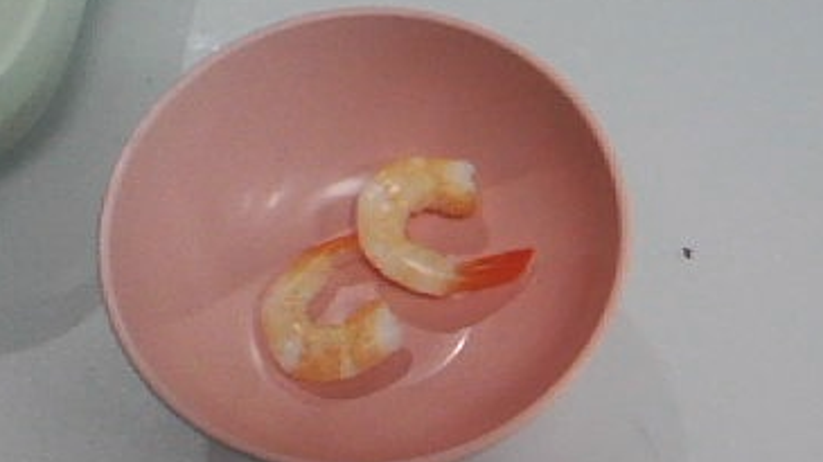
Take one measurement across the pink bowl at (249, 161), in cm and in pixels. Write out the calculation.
True size ≈ 13.3 cm
Edge pixels: (100, 243), (625, 243)
Apparent size = 625 − 100 = 525 px
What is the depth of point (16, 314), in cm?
33.5
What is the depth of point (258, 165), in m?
0.319
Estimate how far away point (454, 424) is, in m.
0.296
